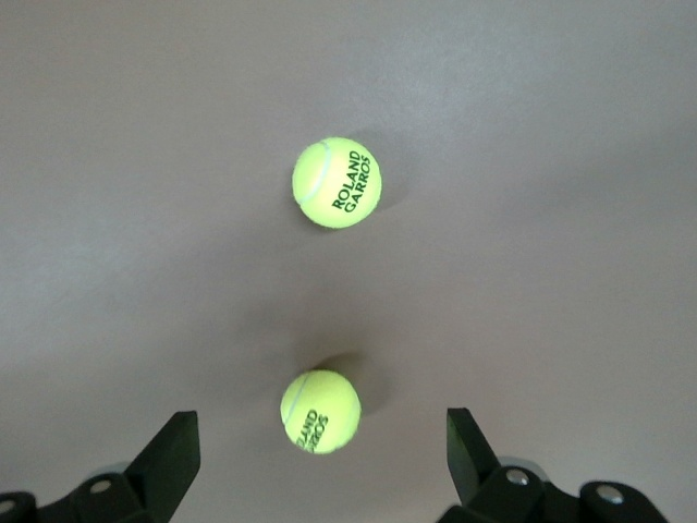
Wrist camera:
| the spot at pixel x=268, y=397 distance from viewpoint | 0.397 m |
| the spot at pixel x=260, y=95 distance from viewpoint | 0.336 m |
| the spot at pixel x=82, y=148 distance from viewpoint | 0.347 m |
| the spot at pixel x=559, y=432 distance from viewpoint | 0.401 m |
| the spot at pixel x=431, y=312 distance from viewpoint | 0.376 m |
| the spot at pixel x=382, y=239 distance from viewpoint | 0.362 m |
